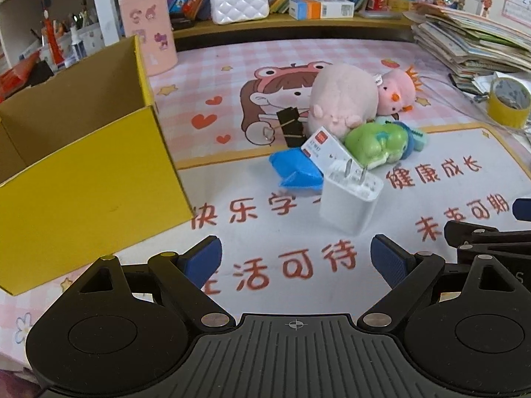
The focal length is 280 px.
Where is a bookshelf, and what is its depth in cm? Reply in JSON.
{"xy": [281, 21], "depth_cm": 53.9}
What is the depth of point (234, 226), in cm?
23.0
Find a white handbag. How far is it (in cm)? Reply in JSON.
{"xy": [239, 2], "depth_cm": 49.4}
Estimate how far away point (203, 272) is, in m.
0.115
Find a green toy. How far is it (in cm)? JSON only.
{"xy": [377, 143], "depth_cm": 24.6}
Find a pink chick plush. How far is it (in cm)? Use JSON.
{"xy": [398, 91], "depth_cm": 32.9}
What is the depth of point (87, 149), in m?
0.135
